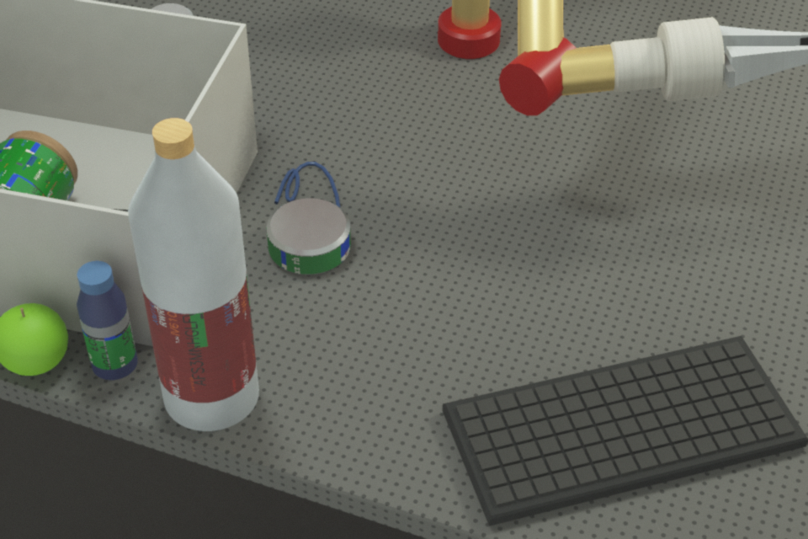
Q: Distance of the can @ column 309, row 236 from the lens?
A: About 1.30 m
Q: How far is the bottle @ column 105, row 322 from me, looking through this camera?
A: About 1.15 m
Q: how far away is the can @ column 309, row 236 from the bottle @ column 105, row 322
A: About 0.24 m
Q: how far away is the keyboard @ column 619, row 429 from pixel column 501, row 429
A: About 0.11 m
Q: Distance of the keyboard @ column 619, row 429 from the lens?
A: About 1.15 m
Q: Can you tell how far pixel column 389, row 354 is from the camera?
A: About 1.23 m
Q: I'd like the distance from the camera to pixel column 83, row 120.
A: About 1.47 m
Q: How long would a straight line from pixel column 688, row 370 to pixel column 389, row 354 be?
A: About 0.28 m
